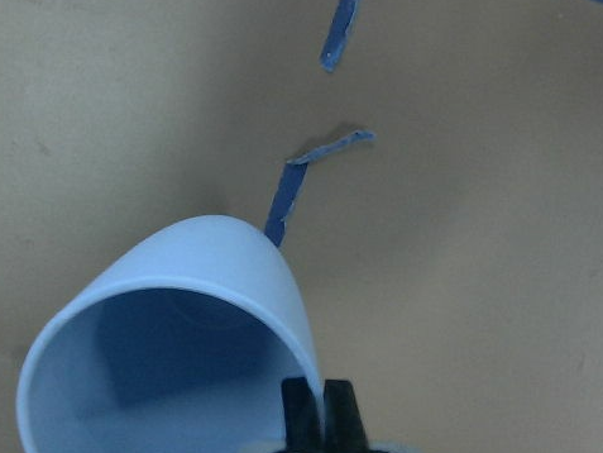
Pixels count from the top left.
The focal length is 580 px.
Check whether the distance from the camera to the spot at <3, 194> exceeds 50 centimeters. Reply YES or NO.
NO

How far away does the spot at <315, 200> sit from the point where this was shot?
26.3 centimeters

Could you tell me how far apart the spot at <3, 194> and the spot at <249, 376> really are?
14.0 centimeters

Camera distance of the spot at <230, 316>?
26.5 centimeters

Under 40 centimeters from the camera, the spot at <381, 17>? Reply YES or NO.
YES

Depth reading at the spot at <249, 376>?
23.1 centimeters

Let me check the distance from the spot at <376, 160> to the spot at <381, 17>.
6.0 centimeters

Tell me how far it is between the spot at <582, 187> and the spot at <230, 316>.
16.6 centimeters

